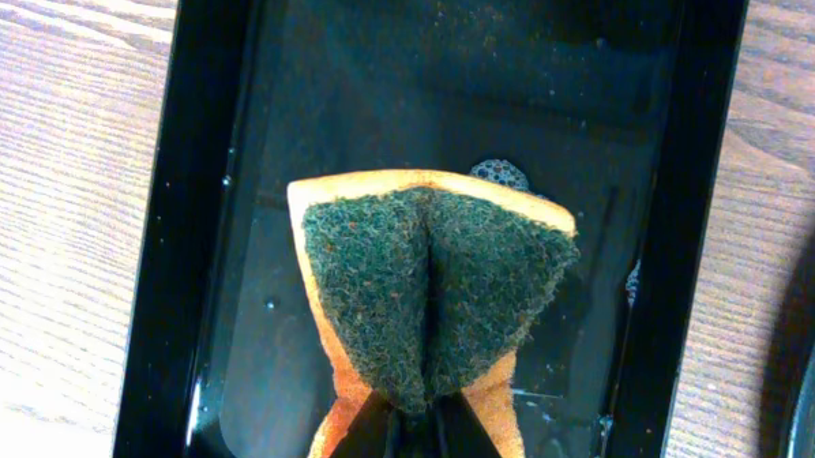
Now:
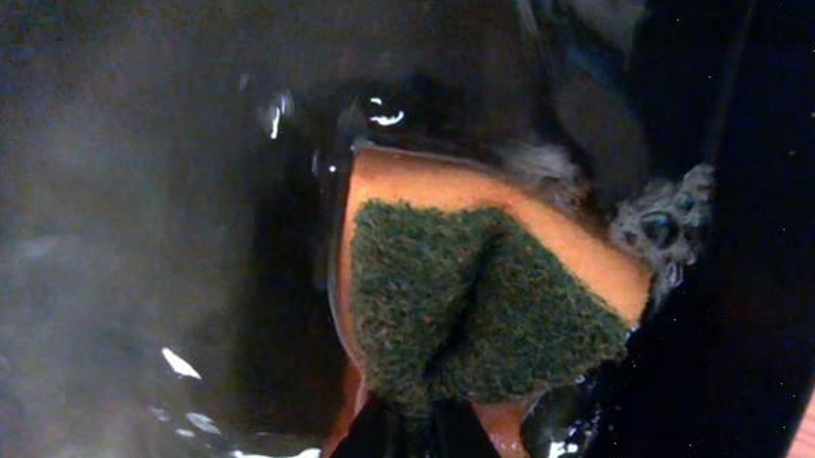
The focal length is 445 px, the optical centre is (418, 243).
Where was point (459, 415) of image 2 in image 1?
on the gripper
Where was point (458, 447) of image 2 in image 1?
on the gripper
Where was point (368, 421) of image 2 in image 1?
on the gripper
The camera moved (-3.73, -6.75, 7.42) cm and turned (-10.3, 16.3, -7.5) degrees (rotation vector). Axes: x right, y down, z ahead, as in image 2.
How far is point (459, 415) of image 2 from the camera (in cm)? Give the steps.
Same point in image 1: it moves with the camera, so can't triangulate
Depth ≈ 7.4 cm
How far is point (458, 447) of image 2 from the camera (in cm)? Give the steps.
Same point in image 1: it moves with the camera, so can't triangulate
Depth ≈ 6.4 cm
